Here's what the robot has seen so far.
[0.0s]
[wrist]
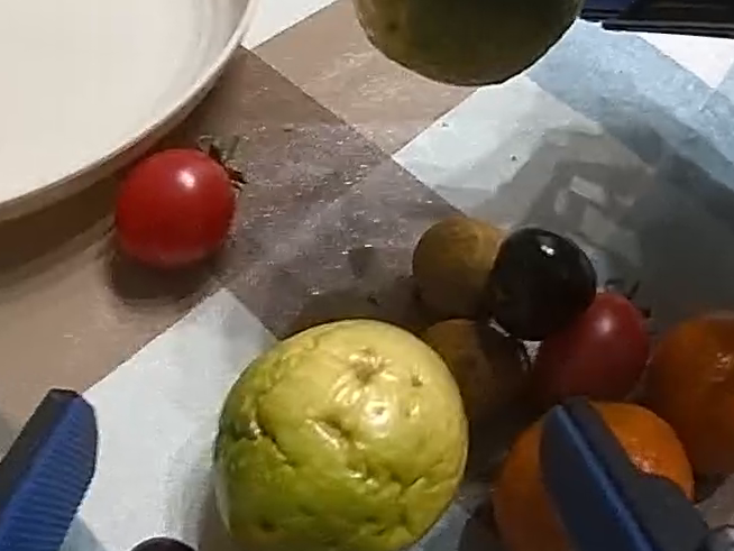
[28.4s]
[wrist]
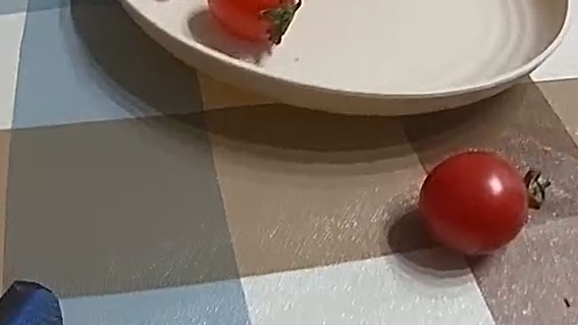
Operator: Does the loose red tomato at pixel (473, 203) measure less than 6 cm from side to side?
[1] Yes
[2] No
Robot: 1
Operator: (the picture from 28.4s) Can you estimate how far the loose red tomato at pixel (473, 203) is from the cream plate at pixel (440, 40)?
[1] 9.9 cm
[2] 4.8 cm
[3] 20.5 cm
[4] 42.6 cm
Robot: 1
